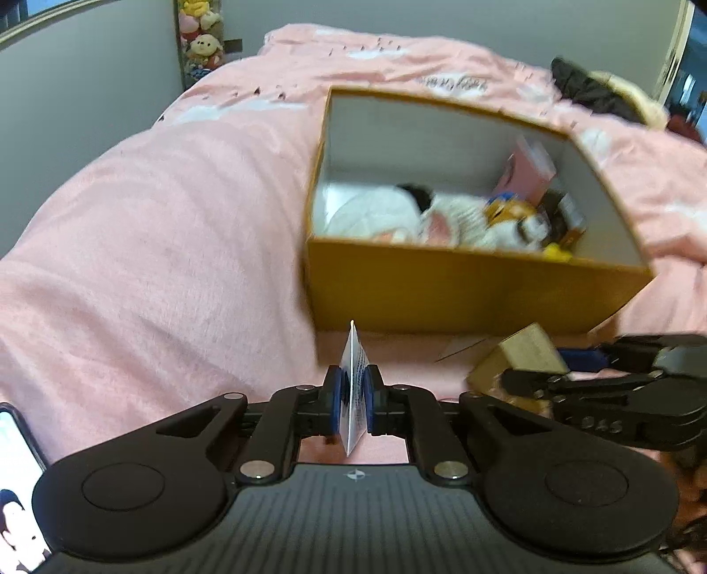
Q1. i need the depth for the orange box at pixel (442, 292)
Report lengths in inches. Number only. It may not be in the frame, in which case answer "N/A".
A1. 8.7

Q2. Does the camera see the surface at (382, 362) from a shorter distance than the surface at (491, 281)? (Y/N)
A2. N.

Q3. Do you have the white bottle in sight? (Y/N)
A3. N.

